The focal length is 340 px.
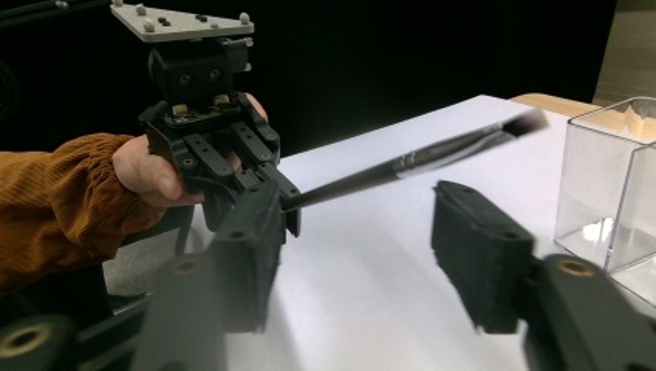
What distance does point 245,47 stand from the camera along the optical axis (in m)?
0.218

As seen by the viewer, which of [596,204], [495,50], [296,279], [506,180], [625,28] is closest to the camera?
[596,204]

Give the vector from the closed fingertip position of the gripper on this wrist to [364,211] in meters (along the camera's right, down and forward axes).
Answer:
(0.030, 0.021, 0.241)

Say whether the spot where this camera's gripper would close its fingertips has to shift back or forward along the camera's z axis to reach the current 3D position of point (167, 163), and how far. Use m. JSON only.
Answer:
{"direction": "forward", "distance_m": 0.093}

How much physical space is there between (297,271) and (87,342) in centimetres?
23.9

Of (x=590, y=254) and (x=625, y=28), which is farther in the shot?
(x=625, y=28)

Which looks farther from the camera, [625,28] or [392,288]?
[625,28]

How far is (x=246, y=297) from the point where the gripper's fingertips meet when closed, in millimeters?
48

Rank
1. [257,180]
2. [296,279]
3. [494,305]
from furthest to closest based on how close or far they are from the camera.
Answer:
[296,279] > [257,180] > [494,305]

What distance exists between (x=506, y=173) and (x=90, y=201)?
391 millimetres

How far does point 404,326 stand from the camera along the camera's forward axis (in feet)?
0.741

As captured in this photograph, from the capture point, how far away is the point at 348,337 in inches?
8.99

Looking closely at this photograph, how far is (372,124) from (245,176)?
86.0 cm

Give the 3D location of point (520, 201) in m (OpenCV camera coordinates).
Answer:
(0.179, 0.016, 0.311)

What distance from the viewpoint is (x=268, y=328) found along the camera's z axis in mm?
249

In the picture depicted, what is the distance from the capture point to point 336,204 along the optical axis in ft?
1.229

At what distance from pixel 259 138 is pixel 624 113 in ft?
0.793

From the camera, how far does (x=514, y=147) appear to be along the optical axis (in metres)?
0.397

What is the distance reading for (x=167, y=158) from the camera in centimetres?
20.3

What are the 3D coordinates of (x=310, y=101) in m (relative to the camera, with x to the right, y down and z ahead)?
(-0.048, -0.230, 0.931)

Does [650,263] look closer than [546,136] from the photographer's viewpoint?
Yes

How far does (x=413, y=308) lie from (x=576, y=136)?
154 millimetres

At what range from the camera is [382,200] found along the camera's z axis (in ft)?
1.191

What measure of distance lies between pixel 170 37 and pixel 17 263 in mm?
248

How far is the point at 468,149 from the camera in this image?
6.9 centimetres

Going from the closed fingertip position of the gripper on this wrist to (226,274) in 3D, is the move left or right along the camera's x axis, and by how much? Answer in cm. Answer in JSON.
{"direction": "left", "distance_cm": 3.2}

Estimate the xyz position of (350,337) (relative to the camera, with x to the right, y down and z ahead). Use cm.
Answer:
(1.6, 10.4, 22.8)
